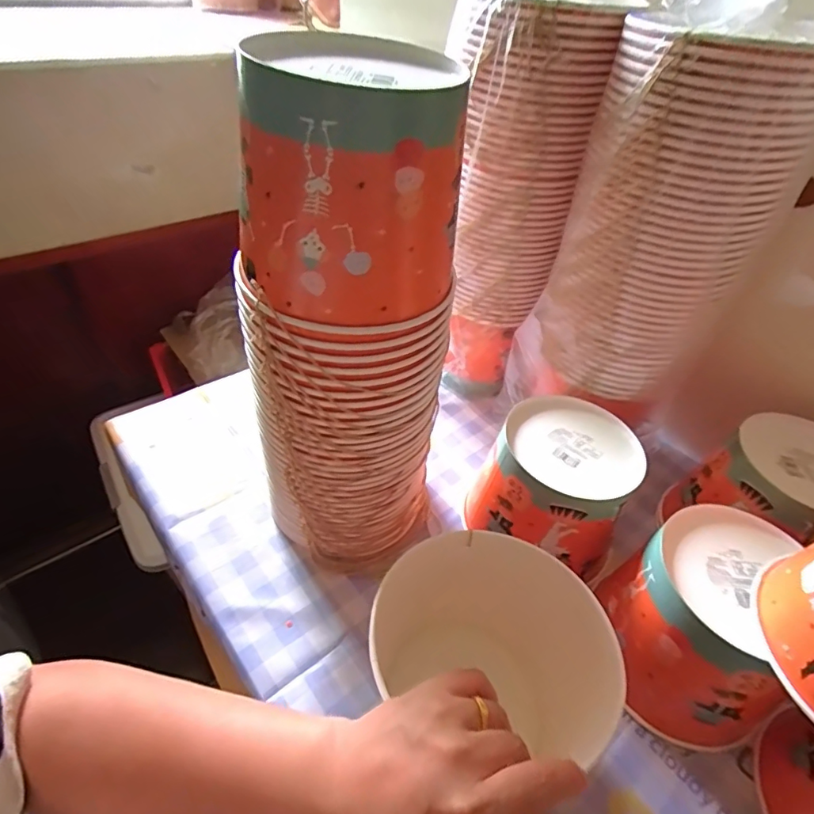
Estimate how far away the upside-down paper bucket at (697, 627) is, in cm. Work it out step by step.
Edge pixels: (697, 505), (698, 751)
Real size ~ 20.6 cm
Size in pixels = sqrt((698 - 697)**2 + (751 - 505)**2) = 246 px
Focal length ~ 500 px
Depth = focal length * real size / size in pixels = 500 * 20.6 / 246 = 41.9 cm
